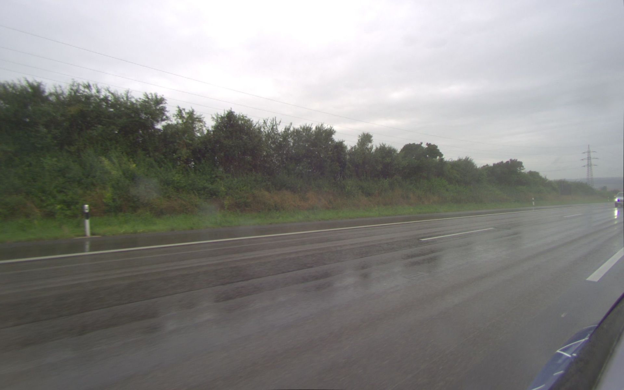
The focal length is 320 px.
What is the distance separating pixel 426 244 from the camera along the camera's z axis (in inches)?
356

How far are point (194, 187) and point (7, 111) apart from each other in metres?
8.92

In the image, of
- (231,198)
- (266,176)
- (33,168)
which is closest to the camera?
(33,168)

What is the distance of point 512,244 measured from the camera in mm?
9075

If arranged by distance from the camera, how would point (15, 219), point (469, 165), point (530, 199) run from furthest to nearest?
1. point (530, 199)
2. point (469, 165)
3. point (15, 219)

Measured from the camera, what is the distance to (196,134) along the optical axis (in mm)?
20523

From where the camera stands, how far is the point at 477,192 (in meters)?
40.2

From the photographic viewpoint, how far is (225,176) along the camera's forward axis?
20.3 m

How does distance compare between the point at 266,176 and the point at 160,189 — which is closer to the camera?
the point at 160,189

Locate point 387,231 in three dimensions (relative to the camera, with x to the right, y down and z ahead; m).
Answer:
(2.94, 1.44, 11.96)

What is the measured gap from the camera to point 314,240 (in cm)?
972

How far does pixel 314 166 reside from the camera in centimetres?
2737

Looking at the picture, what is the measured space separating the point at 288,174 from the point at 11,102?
16.1 metres

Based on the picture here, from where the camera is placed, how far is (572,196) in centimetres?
6482

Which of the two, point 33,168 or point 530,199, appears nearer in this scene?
point 33,168

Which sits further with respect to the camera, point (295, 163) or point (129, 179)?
point (295, 163)

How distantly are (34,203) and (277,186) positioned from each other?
12.9 metres

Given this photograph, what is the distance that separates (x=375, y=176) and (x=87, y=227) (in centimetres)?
2563

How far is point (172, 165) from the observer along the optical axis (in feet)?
62.8

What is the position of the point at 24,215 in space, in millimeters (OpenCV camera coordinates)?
(-10919, 908, 12450)

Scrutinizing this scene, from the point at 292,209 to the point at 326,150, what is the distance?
7815 mm

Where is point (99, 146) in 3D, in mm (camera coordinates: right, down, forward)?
(-10973, -2272, 16988)

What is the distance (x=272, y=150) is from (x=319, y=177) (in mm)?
4905
